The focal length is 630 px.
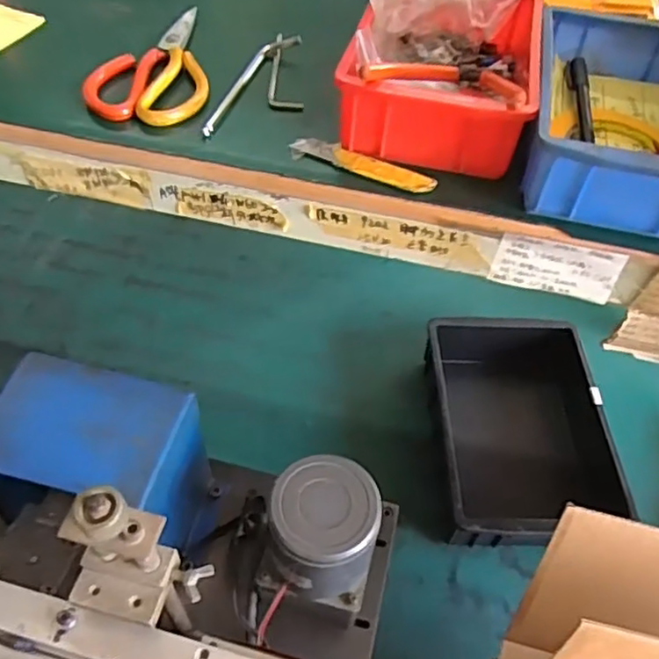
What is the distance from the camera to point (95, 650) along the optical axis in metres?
0.36

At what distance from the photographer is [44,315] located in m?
0.92

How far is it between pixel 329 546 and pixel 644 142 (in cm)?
36.3

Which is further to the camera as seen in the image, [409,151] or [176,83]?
[176,83]

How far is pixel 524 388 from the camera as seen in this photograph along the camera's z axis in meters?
0.88

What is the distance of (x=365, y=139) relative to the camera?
44.4 cm

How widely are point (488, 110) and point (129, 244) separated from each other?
778 mm

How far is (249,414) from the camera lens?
2.711 feet

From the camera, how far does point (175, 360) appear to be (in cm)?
84.6

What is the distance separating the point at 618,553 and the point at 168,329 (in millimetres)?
648

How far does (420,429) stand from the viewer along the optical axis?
819 mm

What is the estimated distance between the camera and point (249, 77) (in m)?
0.52

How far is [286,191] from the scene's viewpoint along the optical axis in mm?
445

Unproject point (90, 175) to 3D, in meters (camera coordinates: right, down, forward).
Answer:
(-0.182, -0.117, 0.480)

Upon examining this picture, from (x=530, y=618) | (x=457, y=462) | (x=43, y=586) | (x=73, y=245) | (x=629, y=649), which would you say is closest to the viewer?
(x=629, y=649)

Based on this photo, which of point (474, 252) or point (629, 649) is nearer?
point (629, 649)

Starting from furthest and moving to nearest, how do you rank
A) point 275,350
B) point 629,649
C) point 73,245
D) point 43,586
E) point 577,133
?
point 73,245
point 275,350
point 577,133
point 43,586
point 629,649

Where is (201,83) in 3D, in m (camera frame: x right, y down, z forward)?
(-0.101, -0.194, 0.498)

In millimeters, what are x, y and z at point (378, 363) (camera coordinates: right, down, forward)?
(67, 47, 872)

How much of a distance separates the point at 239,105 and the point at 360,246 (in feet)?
0.48

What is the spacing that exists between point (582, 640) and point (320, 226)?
1.030ft

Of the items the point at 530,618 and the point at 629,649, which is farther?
the point at 530,618

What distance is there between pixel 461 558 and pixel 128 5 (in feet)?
2.21
